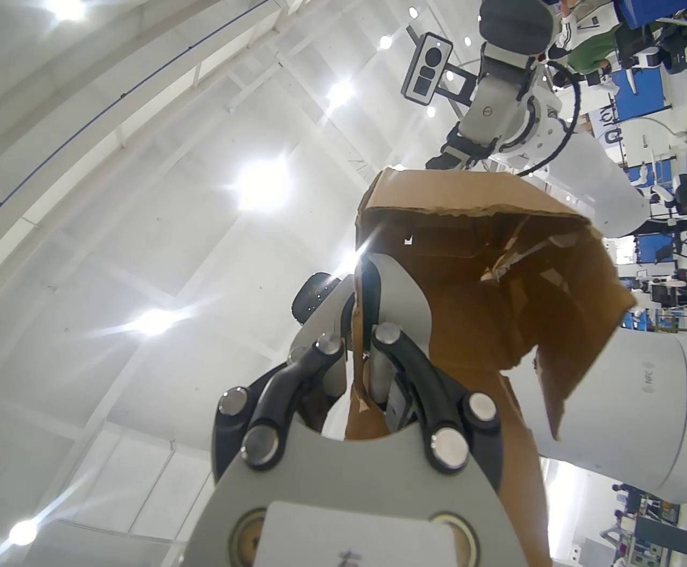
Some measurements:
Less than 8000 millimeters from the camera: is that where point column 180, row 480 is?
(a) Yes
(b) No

(a)

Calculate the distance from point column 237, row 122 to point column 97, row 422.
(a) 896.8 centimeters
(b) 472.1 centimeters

(b)

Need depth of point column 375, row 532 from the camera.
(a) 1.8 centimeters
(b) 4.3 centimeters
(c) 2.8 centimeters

(b)

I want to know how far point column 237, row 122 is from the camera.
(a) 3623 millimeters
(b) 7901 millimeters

(a)

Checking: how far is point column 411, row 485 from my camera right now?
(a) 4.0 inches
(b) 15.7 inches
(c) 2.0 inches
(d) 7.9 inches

(c)

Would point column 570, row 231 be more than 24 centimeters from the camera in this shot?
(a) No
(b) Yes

(a)

